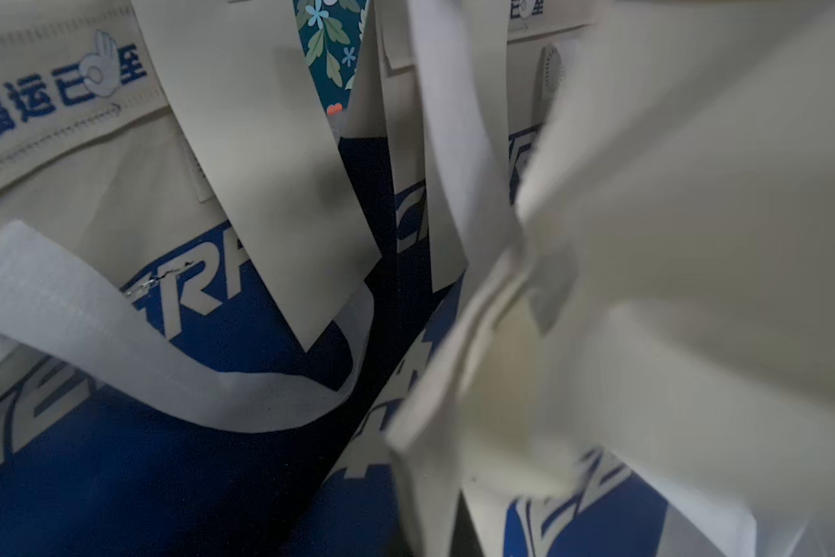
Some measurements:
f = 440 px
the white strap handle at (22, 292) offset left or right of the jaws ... Left: 10.7 cm.
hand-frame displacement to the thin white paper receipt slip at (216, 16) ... Left: 8.0 cm / up: 8.7 cm / forward: 11.6 cm.
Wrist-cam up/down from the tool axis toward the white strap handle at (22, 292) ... Up.
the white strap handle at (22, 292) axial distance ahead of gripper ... 3.6 cm.
